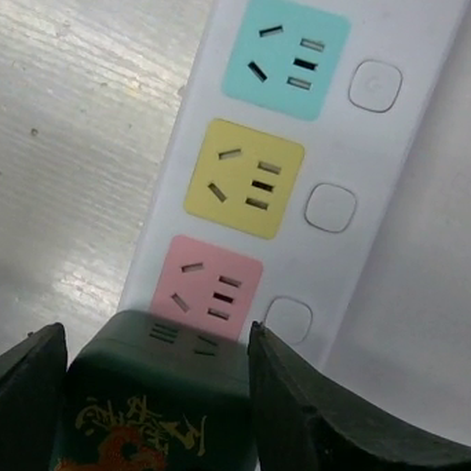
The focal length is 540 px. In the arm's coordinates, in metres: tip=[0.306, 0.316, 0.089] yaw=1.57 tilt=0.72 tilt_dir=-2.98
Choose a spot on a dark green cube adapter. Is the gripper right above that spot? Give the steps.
Dark green cube adapter: at (152, 462)
Spot straight below the gripper: (180, 302)
Gap right in the picture: about 0.001 m
Gap up in the picture: about -0.030 m
Picture right, in the arm's axes = (cos(yaw), sin(yaw)) = (cos(1.57), sin(1.57)) = (0.001, 1.000)
Picture up, in the arm's axes = (-sin(yaw), cos(yaw)) = (-1.000, 0.001)
Move = gap right * picture right + gap up * picture up = 0.001 * (0.001, 1.000) + (-0.030) * (-1.000, 0.001) = (0.030, 0.001) m
Target = tip + move = (0.306, 0.316) + (0.030, 0.001) = (0.336, 0.317) m
Length of the move = sqrt(0.030^2 + 0.001^2) = 0.030 m
Lined up (within 0.02 m)? 0.030 >= 0.02, so no
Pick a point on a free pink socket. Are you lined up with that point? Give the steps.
Free pink socket: at (212, 288)
Spot straight below the gripper: (180, 302)
Gap right in the picture: about 0.011 m
Gap up in the picture: about 0.005 m
Picture right, in the arm's axes = (cos(yaw), sin(yaw)) = (cos(1.57), sin(1.57)) = (0.001, 1.000)
Picture up, in the arm's axes = (-sin(yaw), cos(yaw)) = (-1.000, 0.001)
Move = gap right * picture right + gap up * picture up = 0.011 * (0.001, 1.000) + 0.005 * (-1.000, 0.001) = (-0.005, 0.011) m
Target = tip + move = (0.306, 0.316) + (-0.005, 0.011) = (0.301, 0.327) m
Length of the move = sqrt((-0.005)^2 + 0.011^2) = 0.012 m
Lined up (within 0.02 m)? 0.012 < 0.02, so yes
